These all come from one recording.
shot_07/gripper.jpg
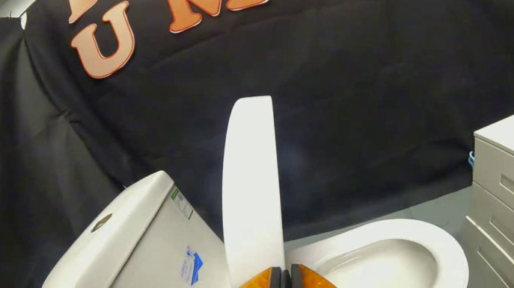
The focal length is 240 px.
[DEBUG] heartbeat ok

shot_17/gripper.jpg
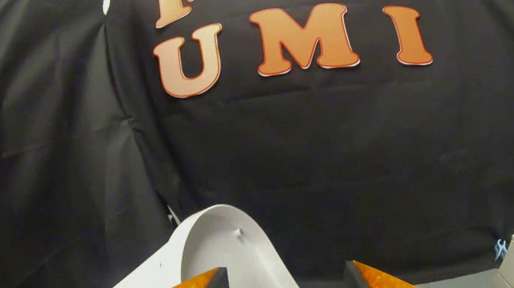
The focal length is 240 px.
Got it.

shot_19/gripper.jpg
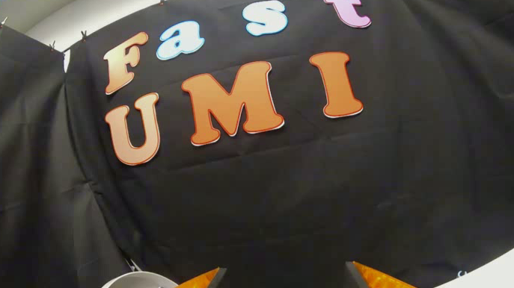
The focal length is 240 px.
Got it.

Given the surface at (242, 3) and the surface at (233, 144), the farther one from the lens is the surface at (242, 3).
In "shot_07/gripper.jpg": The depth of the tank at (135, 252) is two hundred fifty millimetres.
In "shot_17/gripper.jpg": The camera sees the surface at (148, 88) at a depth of one thousand thirty-one millimetres.
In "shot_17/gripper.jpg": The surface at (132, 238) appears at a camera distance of eight hundred seventeen millimetres.
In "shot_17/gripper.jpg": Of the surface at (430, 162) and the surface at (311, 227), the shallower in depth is the surface at (430, 162).
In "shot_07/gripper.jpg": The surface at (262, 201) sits one hundred forty-four millimetres from the camera.
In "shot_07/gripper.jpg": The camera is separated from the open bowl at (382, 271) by four hundred twenty-seven millimetres.
